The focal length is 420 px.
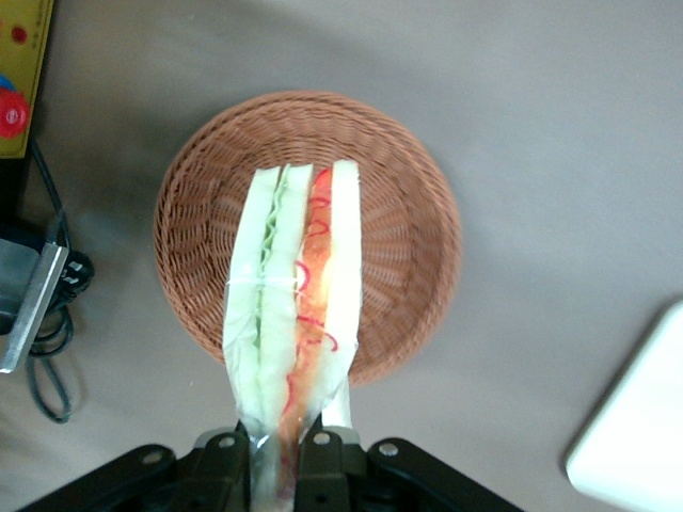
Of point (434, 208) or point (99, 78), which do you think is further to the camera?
point (99, 78)

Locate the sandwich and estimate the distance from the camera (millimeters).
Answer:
(290, 309), 140 millimeters

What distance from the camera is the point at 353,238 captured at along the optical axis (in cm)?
16.3

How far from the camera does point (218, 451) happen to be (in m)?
0.110

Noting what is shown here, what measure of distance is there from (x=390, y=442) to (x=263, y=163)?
1.128 ft

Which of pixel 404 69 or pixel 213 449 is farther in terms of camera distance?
pixel 404 69

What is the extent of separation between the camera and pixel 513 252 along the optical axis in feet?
1.431

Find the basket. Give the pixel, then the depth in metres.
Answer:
(203, 213), 0.424 metres

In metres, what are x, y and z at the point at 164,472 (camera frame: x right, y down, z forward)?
(-0.045, 0.053, 0.103)

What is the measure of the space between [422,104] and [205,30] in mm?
219

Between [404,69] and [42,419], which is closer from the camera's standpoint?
[404,69]

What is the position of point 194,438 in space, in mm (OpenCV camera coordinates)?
(-190, 226, 523)

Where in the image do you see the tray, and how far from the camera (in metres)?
[641, 433], 0.485 metres

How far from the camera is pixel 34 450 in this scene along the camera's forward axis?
542mm

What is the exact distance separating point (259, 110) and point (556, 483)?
1.812 feet

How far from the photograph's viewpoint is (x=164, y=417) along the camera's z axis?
0.517m

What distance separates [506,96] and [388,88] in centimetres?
11.3

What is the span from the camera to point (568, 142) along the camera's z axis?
0.403 meters

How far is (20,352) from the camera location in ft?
1.353

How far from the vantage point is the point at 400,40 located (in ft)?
1.268
